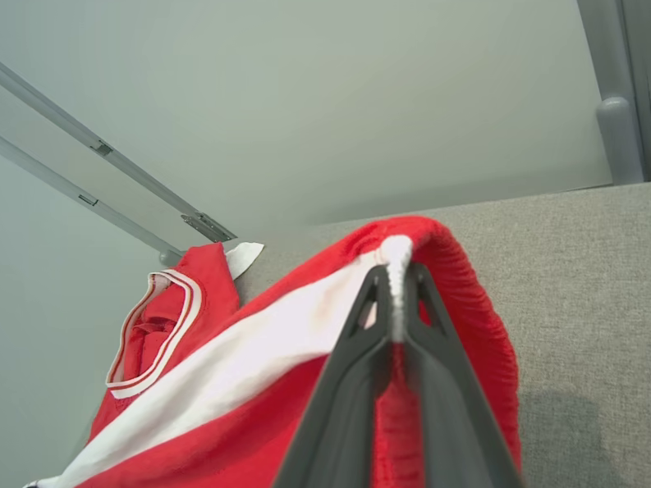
> Depth reading at the grey upright post at <626, 48>?
The camera is 37.8 centimeters from the grey upright post at <626, 48>.
> Depth reading at the slanting rail at <42, 102>?
The camera is 79.9 centimeters from the slanting rail at <42, 102>.
> Depth reading at the surface at <193, 83>?
The camera is 63.4 centimeters from the surface at <193, 83>.
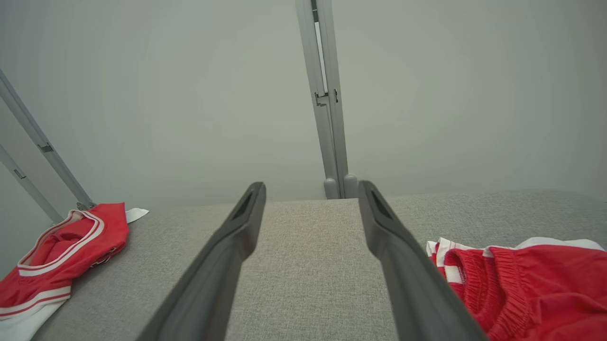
> Depth reading at the shorts at <531, 283>?
The camera is 18.5 centimeters from the shorts at <531, 283>.
> Depth reading at the surface at <414, 168>?
The camera is 62.2 centimeters from the surface at <414, 168>.
> Depth reading at the surface at <49, 188>?
The camera is 70.1 centimeters from the surface at <49, 188>.
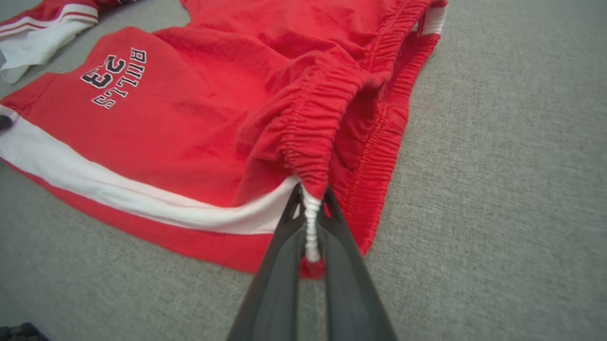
> Depth reading at the surface at <147, 214>?
The camera is 12.7 centimeters from the surface at <147, 214>.
> Depth reading at the surface at <161, 317>?
The camera is 10.6 centimeters from the surface at <161, 317>.
> Depth reading at the surface at <67, 226>?
The camera is 13.5 centimeters from the surface at <67, 226>.
